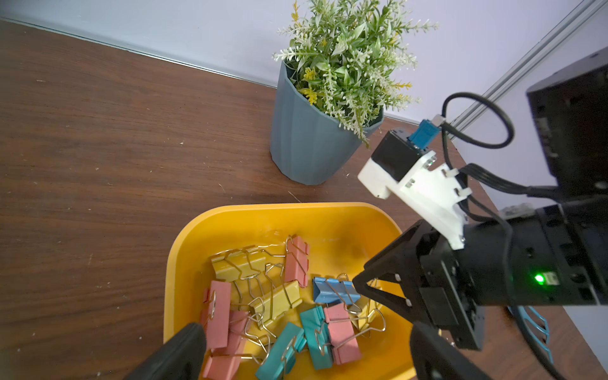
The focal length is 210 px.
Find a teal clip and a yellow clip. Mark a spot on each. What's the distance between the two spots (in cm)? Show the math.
Teal clip: at (313, 317), depth ≈ 22.2 cm
Yellow clip: at (239, 264), depth ≈ 22.0 cm
Offset in the image plane ≈ 9.2 cm
Depth offset = 22.2 − 22.0 = 0.2 cm
Straight-line distance = √(offset in the image plane² + depth offset²) = √(9.2² + 0.2²) = 9.2 cm
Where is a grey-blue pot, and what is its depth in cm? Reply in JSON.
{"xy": [313, 147], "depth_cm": 25.4}
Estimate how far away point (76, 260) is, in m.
0.19
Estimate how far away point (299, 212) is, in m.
0.23
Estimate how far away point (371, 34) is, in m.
0.20
